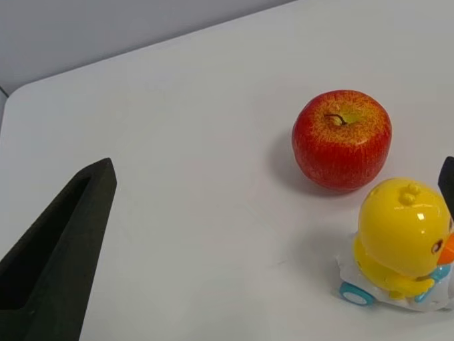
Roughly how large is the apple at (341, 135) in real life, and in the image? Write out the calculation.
Actual size ≈ 8.2 cm
Endpoints: (325, 186), (357, 90)
Apparent size = √((357 - 325)² + (186 - 90)²) = 101 px
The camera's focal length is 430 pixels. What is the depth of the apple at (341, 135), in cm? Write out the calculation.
Depth = focal length × actual size / apparent size = 430 × 8.2 / 101 = 34.9 cm
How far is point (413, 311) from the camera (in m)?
0.314
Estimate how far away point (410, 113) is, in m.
0.417
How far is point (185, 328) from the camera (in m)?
0.341
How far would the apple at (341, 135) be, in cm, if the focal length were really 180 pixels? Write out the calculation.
Depth = focal length × actual size / apparent size = 180 × 8.2 / 101 = 14.6 cm
